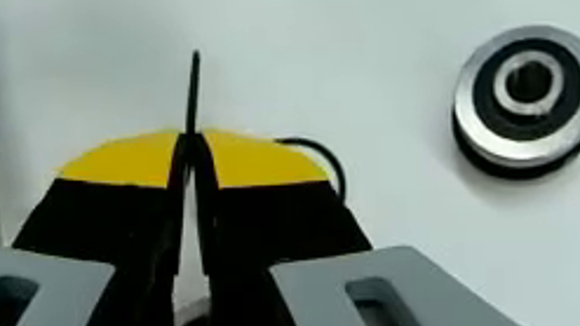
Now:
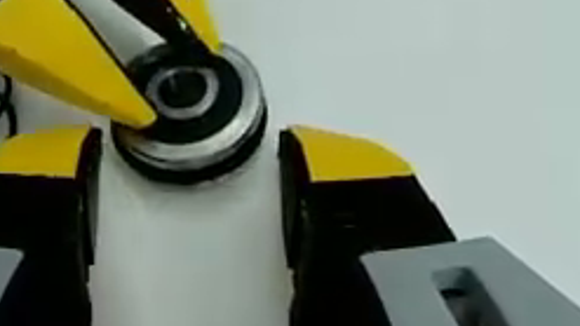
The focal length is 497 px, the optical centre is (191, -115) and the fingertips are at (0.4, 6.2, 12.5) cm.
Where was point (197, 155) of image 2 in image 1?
[553, 152]
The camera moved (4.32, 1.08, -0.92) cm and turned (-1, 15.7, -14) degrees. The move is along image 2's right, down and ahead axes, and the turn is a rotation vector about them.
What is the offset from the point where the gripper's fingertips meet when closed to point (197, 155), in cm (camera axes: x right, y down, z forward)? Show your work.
In image 1: (553, 152)
Lens distortion: too large to triangulate
Estimated depth ~ 10.9 cm
Right of the camera ~ 0.2 cm
Down from the camera ~ 6.6 cm
From the fingertips = (right, down, depth) - fingertips = (0.2, 6.6, 10.9) - (0.4, 6.2, 12.5) = (-0.2, 0.4, -1.6) cm
Would closing now pinch that exact spot? yes
